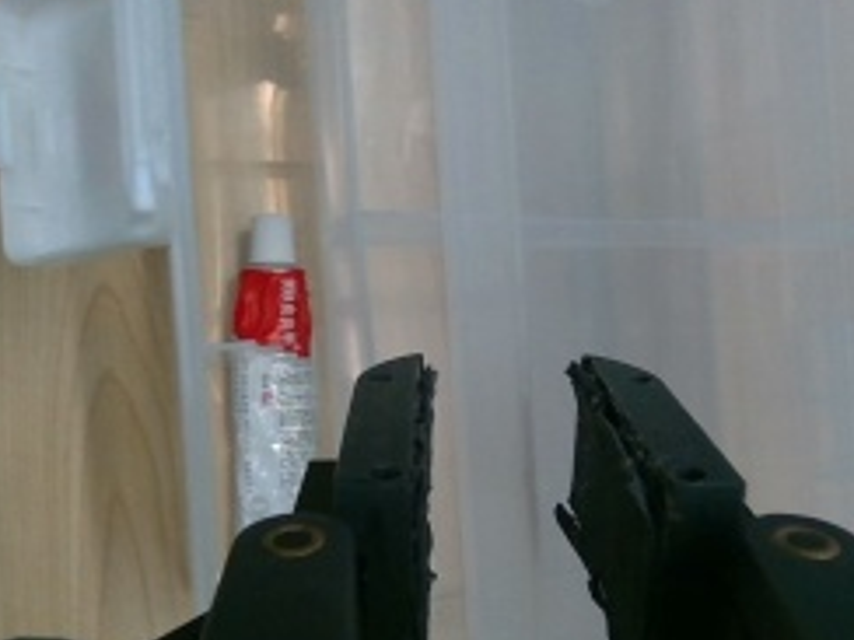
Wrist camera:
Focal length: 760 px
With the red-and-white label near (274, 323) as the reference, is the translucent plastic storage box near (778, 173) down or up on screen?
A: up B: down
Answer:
A
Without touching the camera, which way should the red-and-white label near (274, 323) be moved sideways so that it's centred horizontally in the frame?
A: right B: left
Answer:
A
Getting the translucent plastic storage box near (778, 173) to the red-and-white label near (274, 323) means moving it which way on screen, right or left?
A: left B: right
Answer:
A
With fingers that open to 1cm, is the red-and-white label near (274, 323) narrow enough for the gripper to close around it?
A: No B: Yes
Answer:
A
